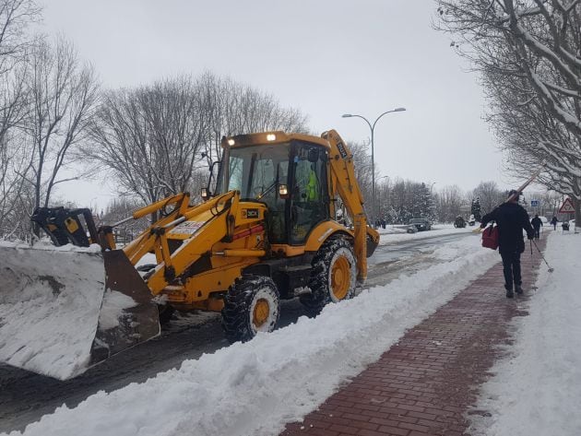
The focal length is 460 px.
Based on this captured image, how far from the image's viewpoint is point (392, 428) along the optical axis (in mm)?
3408

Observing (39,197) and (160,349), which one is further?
(39,197)

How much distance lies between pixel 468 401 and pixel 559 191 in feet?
126

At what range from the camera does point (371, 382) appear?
4273mm

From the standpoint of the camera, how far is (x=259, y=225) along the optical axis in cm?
655

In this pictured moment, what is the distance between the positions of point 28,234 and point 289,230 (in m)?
16.4

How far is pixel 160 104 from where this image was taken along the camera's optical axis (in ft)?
82.5

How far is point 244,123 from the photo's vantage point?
27938mm

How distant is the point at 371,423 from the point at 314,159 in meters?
4.21

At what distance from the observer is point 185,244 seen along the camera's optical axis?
532 centimetres

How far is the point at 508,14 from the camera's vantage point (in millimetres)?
8430

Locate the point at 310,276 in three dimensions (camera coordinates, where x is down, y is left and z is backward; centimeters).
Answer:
(91, -30, -701)

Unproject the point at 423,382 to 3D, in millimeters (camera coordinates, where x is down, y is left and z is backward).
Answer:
(1536, -1247, -4266)

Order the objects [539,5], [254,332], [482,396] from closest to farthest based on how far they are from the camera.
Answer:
[482,396]
[254,332]
[539,5]

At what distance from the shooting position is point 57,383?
464 centimetres

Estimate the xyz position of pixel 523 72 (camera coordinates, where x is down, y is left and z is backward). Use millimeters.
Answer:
(-3493, -5582, -10930)

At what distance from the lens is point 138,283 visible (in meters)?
4.54

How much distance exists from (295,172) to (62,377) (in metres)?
4.12

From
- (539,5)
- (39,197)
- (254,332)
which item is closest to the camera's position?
(254,332)

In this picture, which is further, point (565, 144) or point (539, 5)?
point (565, 144)

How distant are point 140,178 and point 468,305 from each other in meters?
22.7

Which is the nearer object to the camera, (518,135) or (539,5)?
(539,5)

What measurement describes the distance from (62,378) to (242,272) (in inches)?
107
